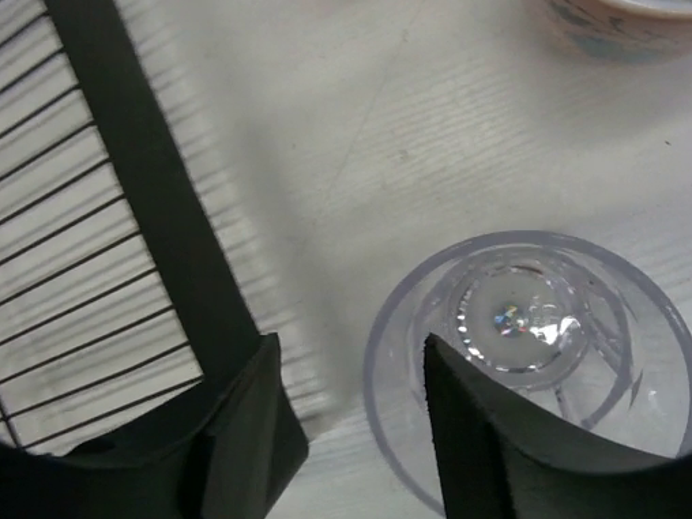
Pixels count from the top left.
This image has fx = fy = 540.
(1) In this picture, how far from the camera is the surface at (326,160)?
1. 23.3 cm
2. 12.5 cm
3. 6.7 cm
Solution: 1
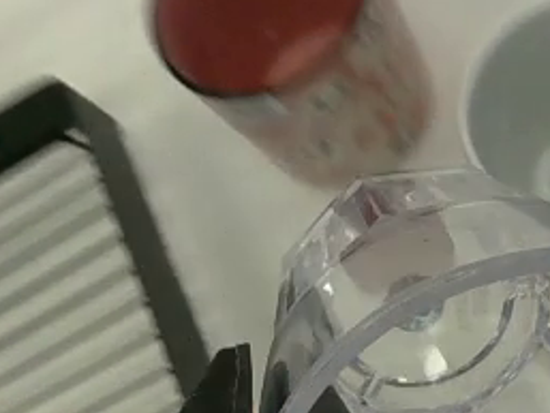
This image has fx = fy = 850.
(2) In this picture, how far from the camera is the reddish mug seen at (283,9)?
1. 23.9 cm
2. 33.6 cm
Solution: 2
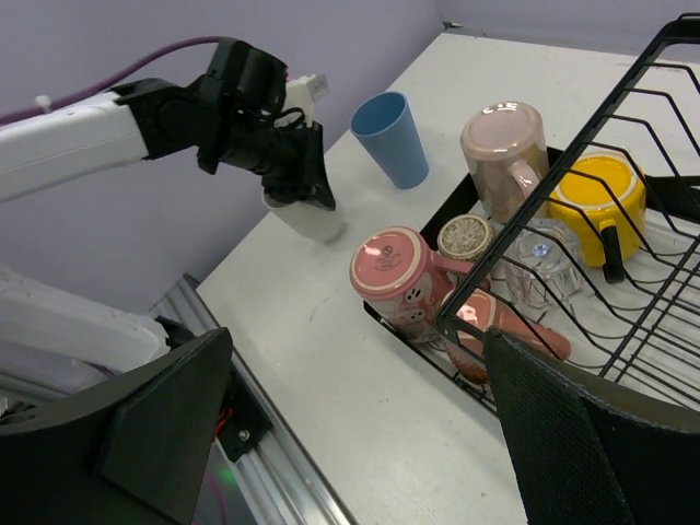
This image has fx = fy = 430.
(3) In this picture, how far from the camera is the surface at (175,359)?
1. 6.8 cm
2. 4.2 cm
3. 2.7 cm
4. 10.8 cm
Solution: 4
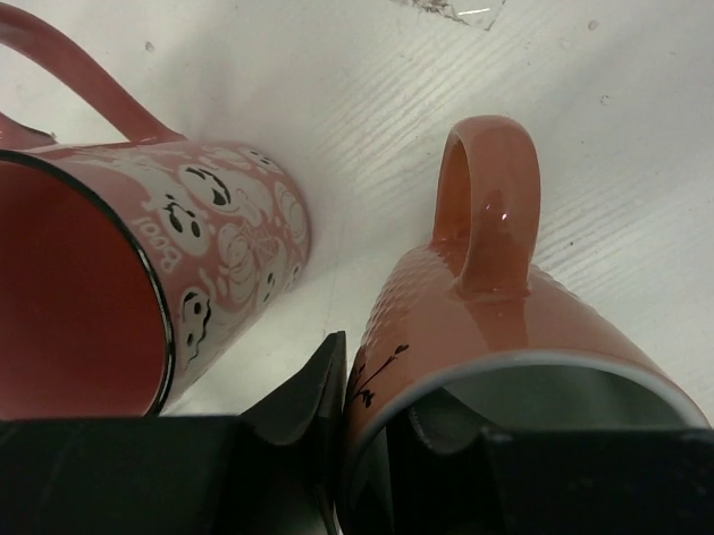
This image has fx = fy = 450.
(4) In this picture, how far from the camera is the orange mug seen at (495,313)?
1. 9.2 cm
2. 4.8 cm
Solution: 1
